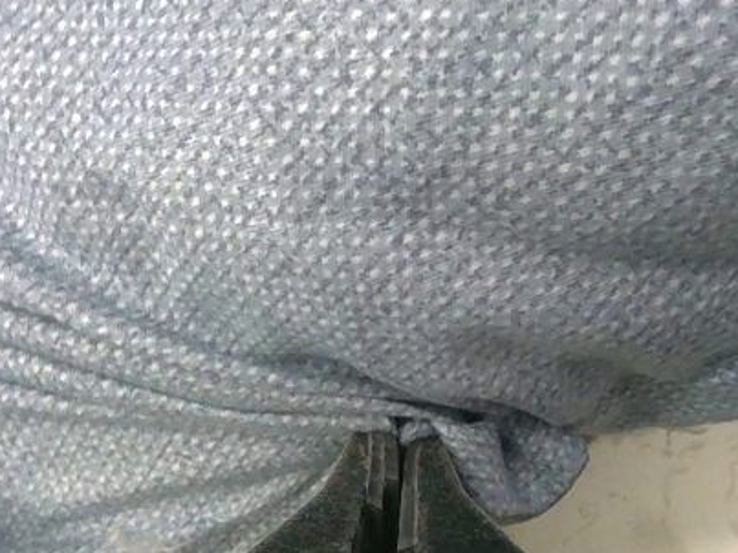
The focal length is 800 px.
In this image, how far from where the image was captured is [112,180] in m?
0.15

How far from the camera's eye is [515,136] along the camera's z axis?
12.4 centimetres

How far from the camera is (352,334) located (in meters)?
0.15

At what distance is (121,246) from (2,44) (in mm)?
43

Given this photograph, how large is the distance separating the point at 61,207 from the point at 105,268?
0.044ft

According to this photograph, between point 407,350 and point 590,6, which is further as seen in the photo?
point 407,350

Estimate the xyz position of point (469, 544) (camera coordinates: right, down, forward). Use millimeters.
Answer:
(11, 30, 86)

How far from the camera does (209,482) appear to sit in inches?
6.65

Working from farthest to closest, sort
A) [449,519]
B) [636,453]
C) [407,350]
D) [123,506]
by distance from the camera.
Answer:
[636,453], [123,506], [407,350], [449,519]

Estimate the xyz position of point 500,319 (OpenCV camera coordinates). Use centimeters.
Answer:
(2.3, 0.8, 13.9)

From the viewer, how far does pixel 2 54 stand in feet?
0.51

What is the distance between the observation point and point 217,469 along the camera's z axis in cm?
16.5

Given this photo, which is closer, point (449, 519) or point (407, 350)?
point (449, 519)

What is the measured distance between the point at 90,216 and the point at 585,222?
90 millimetres

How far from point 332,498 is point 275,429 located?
5.8cm

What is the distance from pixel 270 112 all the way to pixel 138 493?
0.09m

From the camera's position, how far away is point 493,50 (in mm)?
121

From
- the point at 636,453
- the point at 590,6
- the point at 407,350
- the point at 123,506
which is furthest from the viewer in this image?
the point at 636,453

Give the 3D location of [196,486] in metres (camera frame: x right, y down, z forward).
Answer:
(-0.037, 0.045, 0.170)

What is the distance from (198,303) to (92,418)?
3.8 cm

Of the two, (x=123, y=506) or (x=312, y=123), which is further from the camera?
(x=123, y=506)

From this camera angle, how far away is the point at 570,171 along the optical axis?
124mm

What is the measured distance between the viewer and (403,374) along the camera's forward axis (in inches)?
5.90
